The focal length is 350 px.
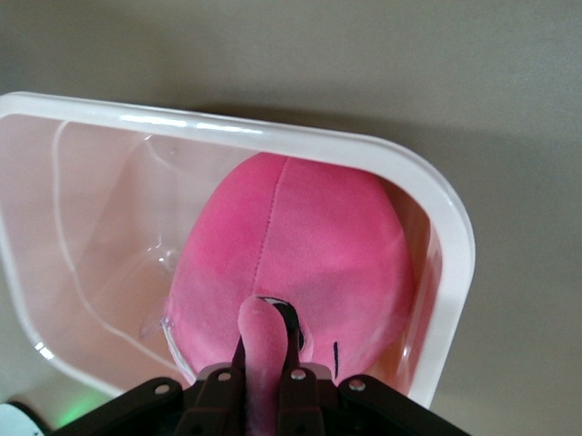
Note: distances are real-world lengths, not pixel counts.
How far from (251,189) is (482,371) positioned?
0.933 feet

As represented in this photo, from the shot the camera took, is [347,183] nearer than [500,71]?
Yes

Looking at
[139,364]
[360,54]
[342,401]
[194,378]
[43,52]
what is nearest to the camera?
[342,401]

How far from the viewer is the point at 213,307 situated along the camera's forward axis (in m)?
0.167

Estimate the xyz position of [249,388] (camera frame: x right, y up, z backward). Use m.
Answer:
(-0.015, -0.057, -0.118)

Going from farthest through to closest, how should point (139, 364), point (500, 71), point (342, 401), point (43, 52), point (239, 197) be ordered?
point (43, 52), point (139, 364), point (500, 71), point (239, 197), point (342, 401)

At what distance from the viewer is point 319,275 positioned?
0.174 meters

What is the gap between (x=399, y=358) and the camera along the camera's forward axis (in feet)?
0.705

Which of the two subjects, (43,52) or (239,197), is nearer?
(239,197)

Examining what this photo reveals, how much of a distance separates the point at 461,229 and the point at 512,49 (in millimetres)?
167

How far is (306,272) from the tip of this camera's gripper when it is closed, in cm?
3.9

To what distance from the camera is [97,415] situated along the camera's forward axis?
98mm

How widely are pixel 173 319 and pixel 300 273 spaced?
0.070 meters

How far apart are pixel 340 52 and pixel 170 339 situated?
0.237 meters

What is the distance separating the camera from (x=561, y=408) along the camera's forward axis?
0.310 meters

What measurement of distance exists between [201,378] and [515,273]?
26.9cm

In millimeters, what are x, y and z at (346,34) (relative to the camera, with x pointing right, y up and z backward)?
(41, 143, -269)

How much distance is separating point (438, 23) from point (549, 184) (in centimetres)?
14.2

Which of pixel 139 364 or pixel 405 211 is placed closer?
pixel 405 211

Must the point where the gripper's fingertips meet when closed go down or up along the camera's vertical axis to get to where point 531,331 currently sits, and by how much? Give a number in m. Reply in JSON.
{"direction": "down", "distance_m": 0.036}

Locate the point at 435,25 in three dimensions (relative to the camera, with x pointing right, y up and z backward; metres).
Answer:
(0.100, 0.137, -0.247)

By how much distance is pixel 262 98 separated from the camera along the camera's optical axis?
0.309 meters

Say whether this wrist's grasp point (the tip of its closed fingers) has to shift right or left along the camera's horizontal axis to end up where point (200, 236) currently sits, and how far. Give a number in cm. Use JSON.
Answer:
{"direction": "left", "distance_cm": 4.0}

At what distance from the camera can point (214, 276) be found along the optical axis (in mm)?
173

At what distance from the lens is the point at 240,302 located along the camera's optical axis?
0.161m

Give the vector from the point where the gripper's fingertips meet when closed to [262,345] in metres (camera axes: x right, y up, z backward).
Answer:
(0.000, 0.015, 0.040)

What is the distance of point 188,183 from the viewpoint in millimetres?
359
